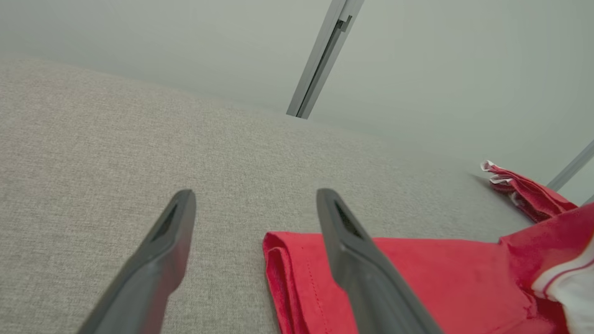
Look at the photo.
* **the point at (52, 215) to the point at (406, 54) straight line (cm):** 75.4
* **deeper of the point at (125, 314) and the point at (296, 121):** point at (296, 121)
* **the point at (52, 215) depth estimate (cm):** 17.3
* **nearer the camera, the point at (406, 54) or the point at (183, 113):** point at (183, 113)
